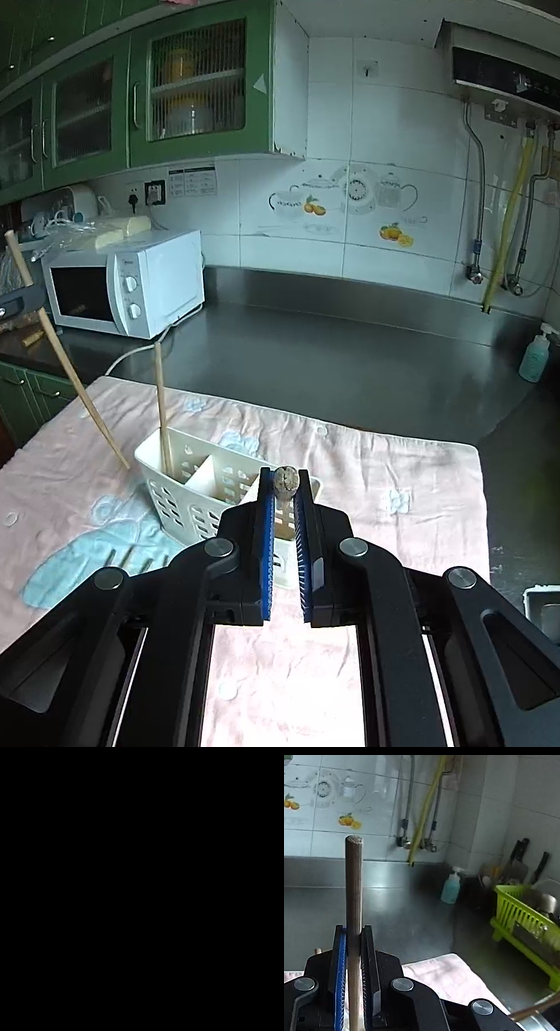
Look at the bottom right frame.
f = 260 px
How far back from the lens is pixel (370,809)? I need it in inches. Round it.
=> In this image, the depth of pixel (370,809) is roughly 39in.
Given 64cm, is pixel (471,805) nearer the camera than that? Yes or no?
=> no
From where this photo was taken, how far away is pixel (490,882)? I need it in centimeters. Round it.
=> Seen from the camera, pixel (490,882) lies at a depth of 114cm.
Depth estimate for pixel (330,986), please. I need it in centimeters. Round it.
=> In camera coordinates, pixel (330,986) has a depth of 8cm.
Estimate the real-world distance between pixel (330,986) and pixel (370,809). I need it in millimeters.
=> A string stretched from pixel (330,986) to pixel (370,809) would measure 1001mm.
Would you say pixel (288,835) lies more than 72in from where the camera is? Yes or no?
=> no
